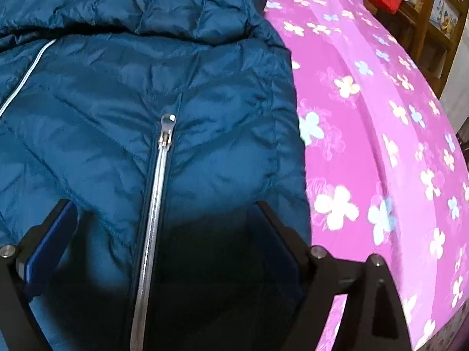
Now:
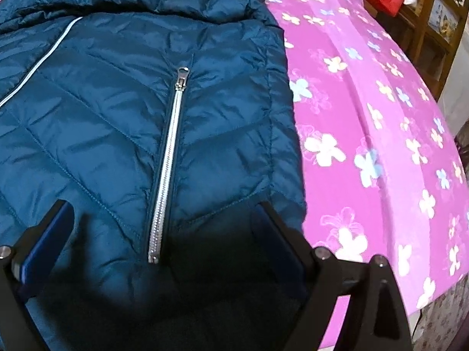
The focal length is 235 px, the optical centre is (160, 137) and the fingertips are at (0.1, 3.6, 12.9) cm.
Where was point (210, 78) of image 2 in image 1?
[202, 131]
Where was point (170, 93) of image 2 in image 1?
[151, 155]
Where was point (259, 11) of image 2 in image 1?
[260, 28]
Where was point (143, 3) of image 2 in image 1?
[120, 23]
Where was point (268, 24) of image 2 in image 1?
[272, 44]
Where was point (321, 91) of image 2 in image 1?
[333, 127]
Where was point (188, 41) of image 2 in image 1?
[175, 75]
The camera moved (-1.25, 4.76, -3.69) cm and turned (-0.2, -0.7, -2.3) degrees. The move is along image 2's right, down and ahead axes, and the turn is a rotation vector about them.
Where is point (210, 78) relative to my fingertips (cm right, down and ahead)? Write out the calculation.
Match in image 1: (202, 131)
Lens distortion: small
With the camera's turn undone = (202, 131) rotated by (0.2, 0.7, 2.3) degrees = (205, 132)
Parallax in y = 132 − 78 = 54 px
Pixels from centre = 132 − 137 = -5 px
Depth = (focal length × move down − pixels from centre × move ahead) / parallax = (235 × 4.76 − (-5) × (-3.69)) / 54 = (1118.6 − 18.45) / 54 = 1100.15 / 54 = 20.4 cm
Right of the camera ≈ 4.5 cm
Down from the camera ≈ -5.3 cm
Offset = (right, down, depth) − fingertips = (4.5, -5.3, 20.4) − (0.1, 3.6, 12.9) = (4.4, -8.9, 7.5) cm
Would closing now pinch that exact spot? no
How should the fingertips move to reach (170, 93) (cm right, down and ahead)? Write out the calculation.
Match in image 1: (151, 155)
Lens distortion: small
With the camera's turn undone = (151, 155) rotated by (0.2, 0.7, 2.3) degrees = (153, 154)
Parallax in y = 154 − 93 = 61 px
Pixels from centre = 154 − 137 = 17 px
Depth = (focal length × move down − pixels from centre × move ahead) / parallax = (235 × 4.76 − 17 × (-3.69)) / 61 = (1118.6 − (-62.73)) / 61 = 1181.33 / 61 = 19.4 cm
Right of the camera = (x − centre x) × depth / focal length = (170 − 160) × 19.4 / 235 = 0.8 cm
Down from the camera = (y − centre y) × depth / focal length = (93 − 137) × 19.4 / 235 = -3.6 cm
Offset = (right, down, depth) − fingertips = (0.8, -3.6, 19.4) − (0.1, 3.6, 12.9) = (0.7, -7.2, 6.5) cm
Would closing now pinch that exact spot? no
